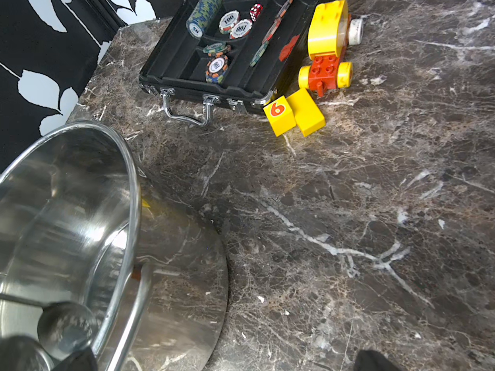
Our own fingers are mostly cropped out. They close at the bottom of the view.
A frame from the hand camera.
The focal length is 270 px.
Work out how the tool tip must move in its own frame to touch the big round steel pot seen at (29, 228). 23.3 cm left, then 7.5 cm down, then 21.3 cm forward
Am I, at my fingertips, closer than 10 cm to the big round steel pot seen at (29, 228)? no
